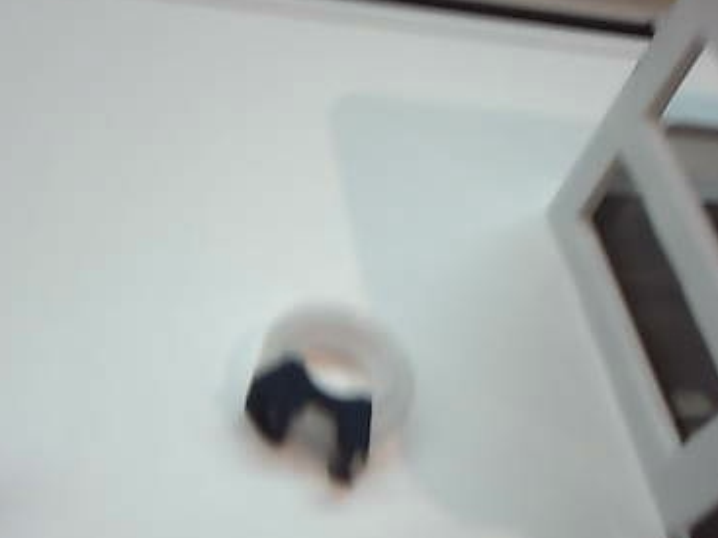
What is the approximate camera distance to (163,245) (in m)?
0.30

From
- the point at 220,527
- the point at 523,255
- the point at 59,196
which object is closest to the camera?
the point at 220,527

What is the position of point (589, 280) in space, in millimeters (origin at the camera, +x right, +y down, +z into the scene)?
(84, 4, 320)

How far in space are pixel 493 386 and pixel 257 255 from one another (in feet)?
0.30

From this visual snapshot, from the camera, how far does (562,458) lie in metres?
0.29

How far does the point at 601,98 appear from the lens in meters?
0.43

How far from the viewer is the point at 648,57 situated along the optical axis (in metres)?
0.29

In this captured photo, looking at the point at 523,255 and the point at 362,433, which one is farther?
the point at 523,255

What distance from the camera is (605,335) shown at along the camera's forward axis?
12.12 inches

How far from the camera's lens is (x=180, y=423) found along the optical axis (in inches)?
10.16

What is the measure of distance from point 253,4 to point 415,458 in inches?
8.79

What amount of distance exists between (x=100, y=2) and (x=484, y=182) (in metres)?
0.17

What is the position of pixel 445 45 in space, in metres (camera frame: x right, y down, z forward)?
(0.040, -0.103, 0.418)

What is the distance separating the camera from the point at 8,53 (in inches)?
13.24

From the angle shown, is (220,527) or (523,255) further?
(523,255)

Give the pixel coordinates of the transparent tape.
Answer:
(329,402)

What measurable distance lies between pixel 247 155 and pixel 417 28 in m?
0.13

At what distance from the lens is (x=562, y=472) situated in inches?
11.11
